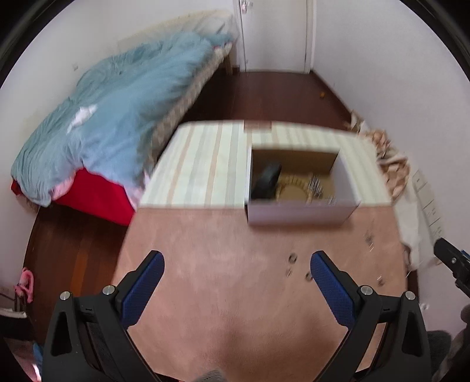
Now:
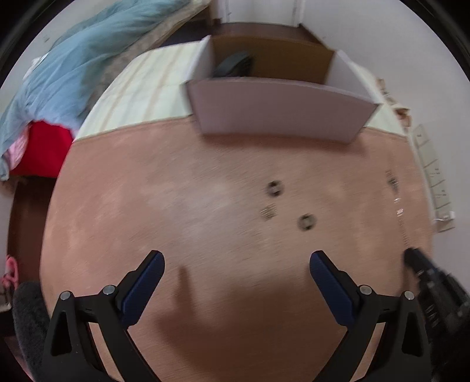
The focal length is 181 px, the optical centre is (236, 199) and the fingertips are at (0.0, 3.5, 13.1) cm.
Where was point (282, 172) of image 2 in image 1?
[297, 248]
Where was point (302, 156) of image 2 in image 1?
[309, 237]
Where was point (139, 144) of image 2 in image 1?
[205, 225]
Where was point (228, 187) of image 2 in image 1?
[266, 258]
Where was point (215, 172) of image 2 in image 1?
[257, 248]
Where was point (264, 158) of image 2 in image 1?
[287, 240]
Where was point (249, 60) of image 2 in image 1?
[280, 168]
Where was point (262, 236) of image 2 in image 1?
[284, 285]
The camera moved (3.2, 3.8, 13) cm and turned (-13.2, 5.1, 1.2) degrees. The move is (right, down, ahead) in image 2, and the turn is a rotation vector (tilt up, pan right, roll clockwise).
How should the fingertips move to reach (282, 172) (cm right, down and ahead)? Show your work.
In image 1: (297, 248)
Lens distortion: too large to triangulate
Estimated depth ≈ 16.6 cm
Right of the camera ≈ 4.4 cm
Down from the camera ≈ -2.5 cm
From the fingertips = (right, down, depth) − fingertips = (4.4, -2.5, 16.6) − (0.0, 3.5, 13.1) = (4.4, -6.0, 3.5) cm
Would the fingertips close on that exact spot? no
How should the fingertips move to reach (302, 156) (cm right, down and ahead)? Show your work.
In image 1: (309, 237)
Lens distortion: too large to triangulate
Estimated depth ≈ 17.2 cm
Right of the camera ≈ 6.7 cm
Down from the camera ≈ -4.4 cm
From the fingertips = (right, down, depth) − fingertips = (6.7, -4.4, 17.2) − (0.0, 3.5, 13.1) = (6.7, -7.9, 4.1) cm
Would the fingertips close on that exact spot? no
